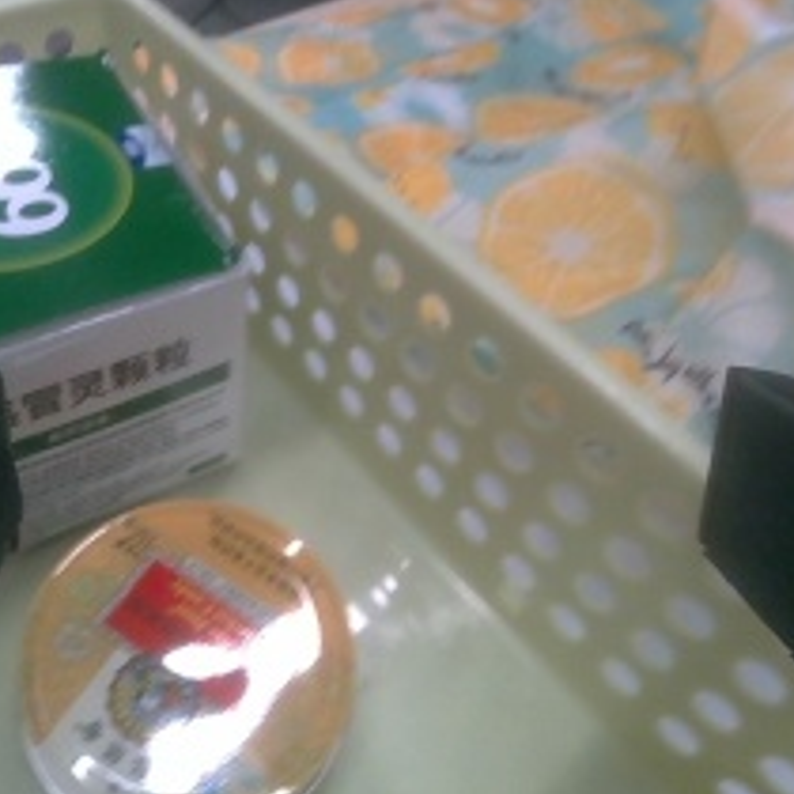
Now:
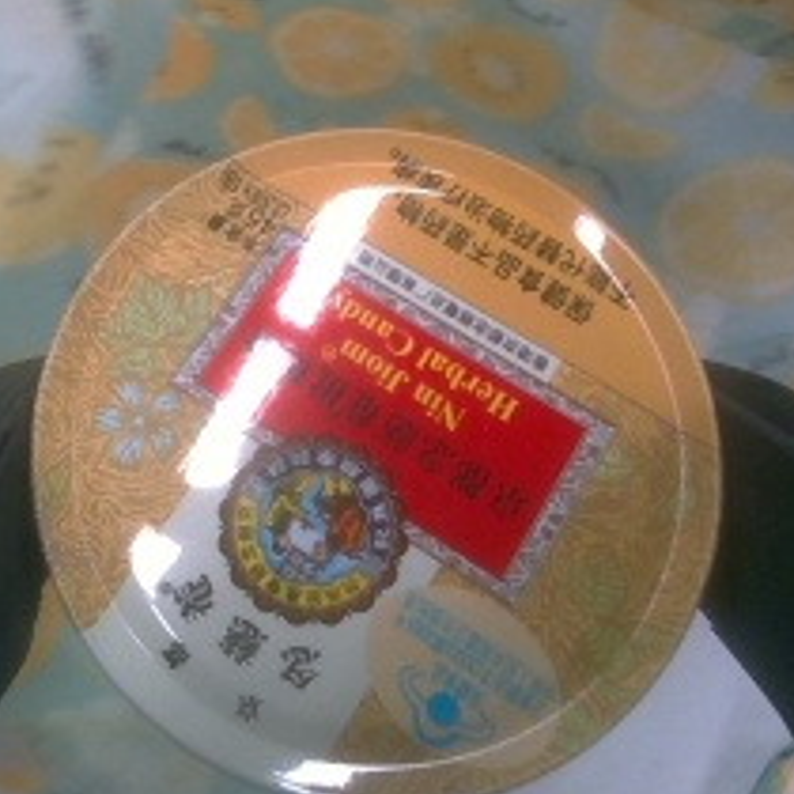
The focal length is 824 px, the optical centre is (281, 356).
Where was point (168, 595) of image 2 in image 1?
moved
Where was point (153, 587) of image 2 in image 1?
moved
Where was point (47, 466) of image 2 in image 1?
moved
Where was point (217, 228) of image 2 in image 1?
moved
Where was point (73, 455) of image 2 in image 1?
moved
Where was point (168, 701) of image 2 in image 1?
moved
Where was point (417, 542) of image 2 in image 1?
moved
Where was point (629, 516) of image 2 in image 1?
moved
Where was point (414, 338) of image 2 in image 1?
moved
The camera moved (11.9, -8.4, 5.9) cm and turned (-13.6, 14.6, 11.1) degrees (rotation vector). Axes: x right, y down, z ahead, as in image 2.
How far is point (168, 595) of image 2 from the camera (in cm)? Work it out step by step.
In image 1: it moved, so can't triangulate
Estimated depth ≈ 7.0 cm
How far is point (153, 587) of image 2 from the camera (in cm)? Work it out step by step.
In image 1: it moved, so can't triangulate
Estimated depth ≈ 7.0 cm
